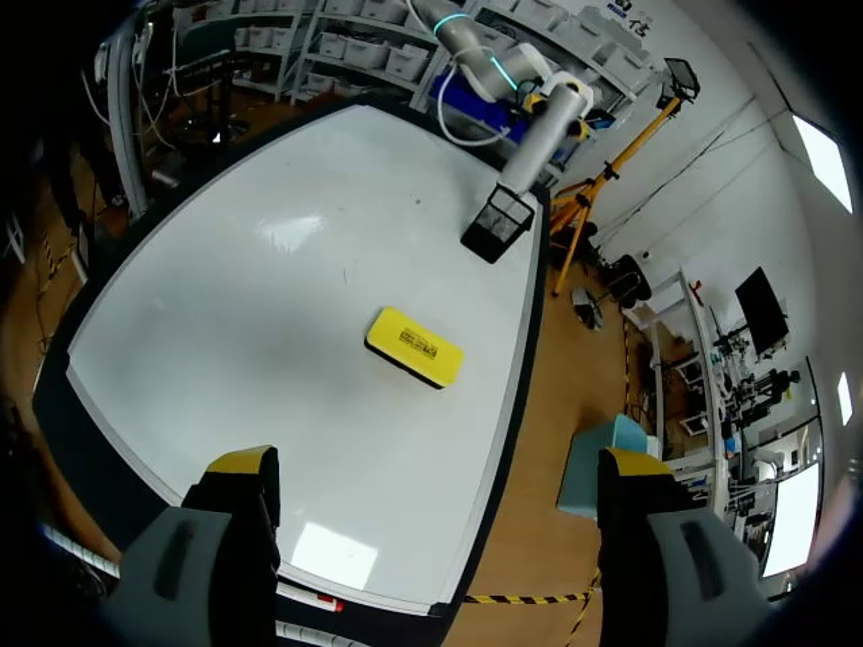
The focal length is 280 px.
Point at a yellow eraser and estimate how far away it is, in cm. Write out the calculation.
Pixel: (397, 337)
Endpoints: (374, 324), (457, 374)
Size in the image = √((457 - 374)² + (374 - 324)²) = 97 px
True size ≈ 10.9 cm
Distance from the camera = focal length · true size / size in the image = 280 · 10.9 / 97 = 31.5 cm
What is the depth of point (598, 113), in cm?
122.1
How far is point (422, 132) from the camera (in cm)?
61.6
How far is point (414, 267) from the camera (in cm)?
39.9
